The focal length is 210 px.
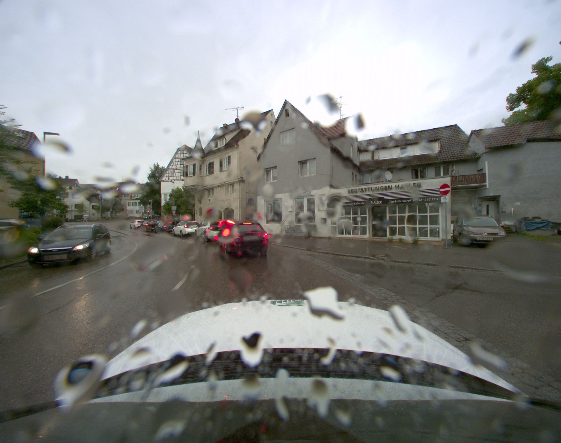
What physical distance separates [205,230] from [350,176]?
1412 cm

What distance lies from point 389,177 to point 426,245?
11703mm

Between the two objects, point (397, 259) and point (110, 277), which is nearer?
point (110, 277)

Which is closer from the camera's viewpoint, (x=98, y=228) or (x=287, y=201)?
(x=98, y=228)

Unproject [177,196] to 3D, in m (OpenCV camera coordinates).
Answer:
(-22.03, -4.75, 43.28)

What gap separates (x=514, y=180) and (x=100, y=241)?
2825 cm

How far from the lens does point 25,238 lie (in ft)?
32.8

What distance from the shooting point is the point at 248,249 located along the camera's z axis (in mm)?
8353

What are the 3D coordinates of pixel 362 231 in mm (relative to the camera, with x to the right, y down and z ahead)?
(5403, 758, 14503)

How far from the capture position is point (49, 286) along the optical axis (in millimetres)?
7764

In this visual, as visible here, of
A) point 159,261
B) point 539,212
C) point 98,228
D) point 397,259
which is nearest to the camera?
point 397,259

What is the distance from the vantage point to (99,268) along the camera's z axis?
732cm

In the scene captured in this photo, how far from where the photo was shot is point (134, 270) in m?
6.71

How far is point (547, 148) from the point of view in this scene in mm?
16332

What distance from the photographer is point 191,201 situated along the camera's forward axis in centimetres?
3651

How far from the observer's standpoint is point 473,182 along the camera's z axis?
1846cm

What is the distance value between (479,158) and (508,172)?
247cm

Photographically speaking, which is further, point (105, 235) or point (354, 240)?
point (354, 240)

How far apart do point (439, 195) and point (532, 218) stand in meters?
11.2

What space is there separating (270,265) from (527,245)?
14.1 m

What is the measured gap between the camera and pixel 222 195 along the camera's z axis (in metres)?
24.2

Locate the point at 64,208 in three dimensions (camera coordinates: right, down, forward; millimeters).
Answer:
(-13849, -720, 13207)

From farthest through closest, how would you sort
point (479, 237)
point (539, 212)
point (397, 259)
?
point (539, 212) > point (479, 237) > point (397, 259)
